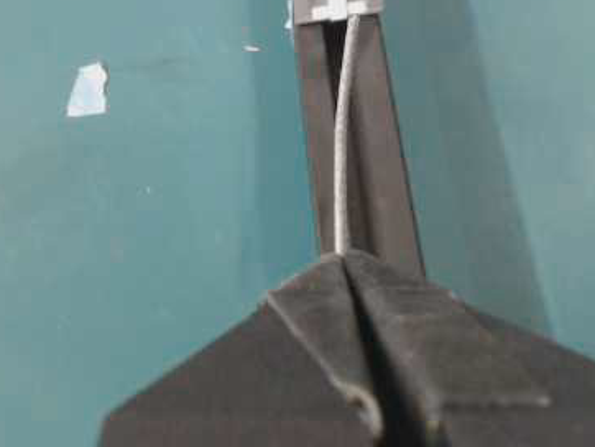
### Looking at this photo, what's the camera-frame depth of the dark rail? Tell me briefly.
About 21.9 centimeters from the camera.

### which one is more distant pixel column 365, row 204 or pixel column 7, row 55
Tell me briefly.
Probably pixel column 7, row 55.

